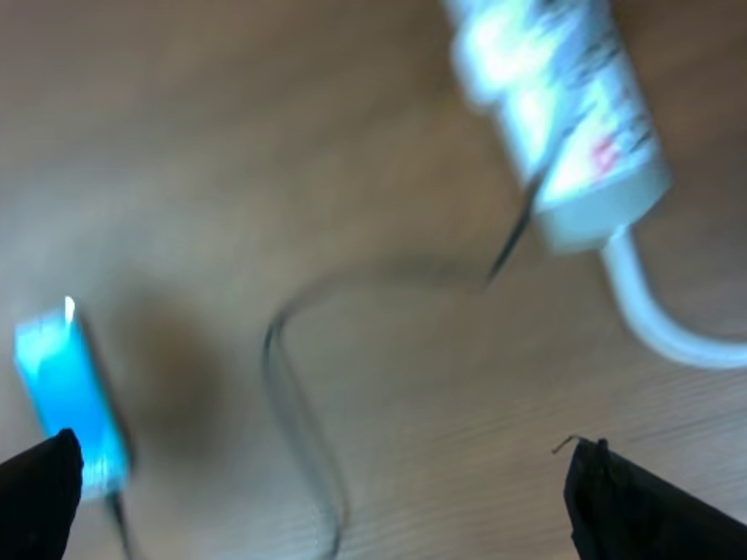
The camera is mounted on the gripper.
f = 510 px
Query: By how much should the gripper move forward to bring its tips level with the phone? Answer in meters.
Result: Roughly 0.273 meters.
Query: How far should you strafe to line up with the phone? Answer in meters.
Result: Left by 0.223 meters.
